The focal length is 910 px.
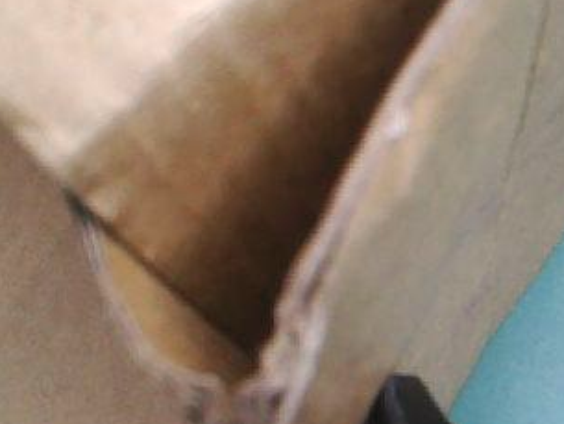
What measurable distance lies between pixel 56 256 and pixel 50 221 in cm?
1.0

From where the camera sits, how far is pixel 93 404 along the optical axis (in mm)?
237

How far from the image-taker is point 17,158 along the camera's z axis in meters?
0.262

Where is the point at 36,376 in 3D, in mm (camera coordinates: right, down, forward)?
(-64, 43, 242)

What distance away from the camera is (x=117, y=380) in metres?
0.238

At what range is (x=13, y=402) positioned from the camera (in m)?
0.240

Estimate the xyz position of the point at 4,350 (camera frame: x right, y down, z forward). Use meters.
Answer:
(-0.073, 0.037, 0.246)

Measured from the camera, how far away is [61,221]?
0.254 metres

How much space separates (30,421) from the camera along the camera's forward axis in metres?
0.238

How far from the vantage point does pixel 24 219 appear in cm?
25.6

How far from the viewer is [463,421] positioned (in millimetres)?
223

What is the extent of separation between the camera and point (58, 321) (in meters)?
0.245

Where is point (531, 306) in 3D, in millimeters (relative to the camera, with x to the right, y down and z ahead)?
(63, 24, 229)
